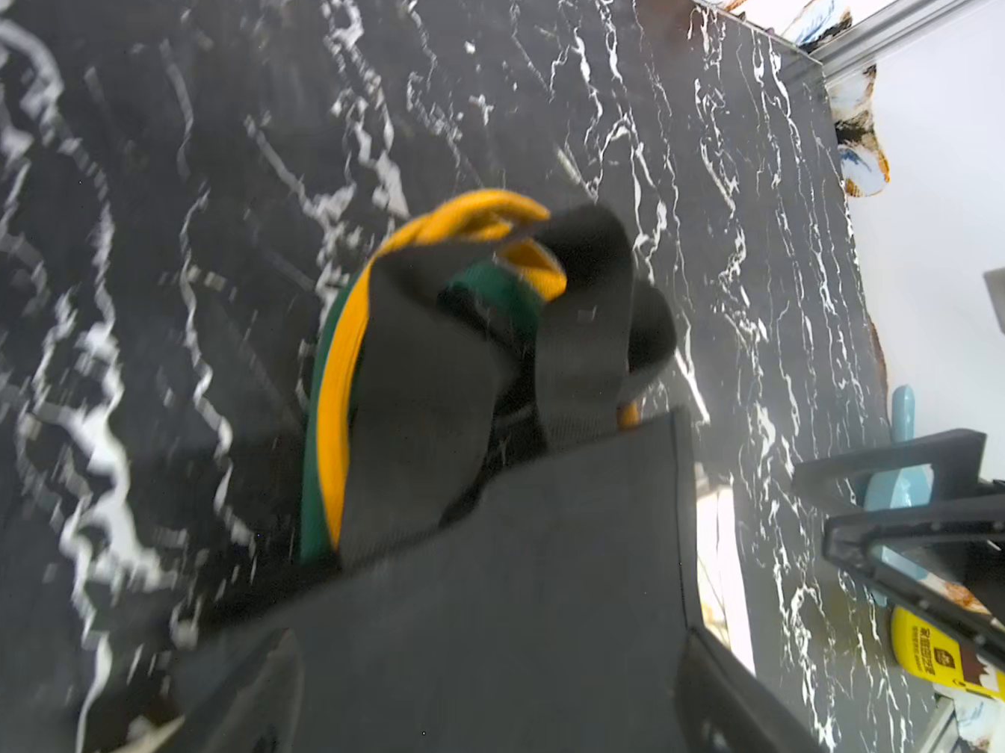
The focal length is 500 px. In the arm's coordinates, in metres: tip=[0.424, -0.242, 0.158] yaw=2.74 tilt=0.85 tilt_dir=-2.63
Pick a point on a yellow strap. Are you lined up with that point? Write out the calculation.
Yellow strap: pixel (481, 216)
Where the gripper would land if it went straight down: (342, 574)
Offset right in the picture: about 0.056 m
Offset up in the picture: about 0.135 m
Picture right, in the arm's axes = (cos(yaw), sin(yaw)) = (cos(2.74), sin(2.74)) = (-0.920, 0.391)
Picture up, in the arm's axes = (-sin(yaw), cos(yaw)) = (-0.391, -0.920)
Move = offset right * picture right + offset up * picture up = 0.056 * (-0.920, 0.391) + 0.135 * (-0.391, -0.920) = (-0.104, -0.102) m
New position = tip + move = (0.424, -0.242) + (-0.104, -0.102) = (0.320, -0.344) m
Distance to move = sqrt((-0.104)^2 + (-0.102)^2) = 0.146 m
Lined up (within 0.02 m)? 0.146 >= 0.02, so no
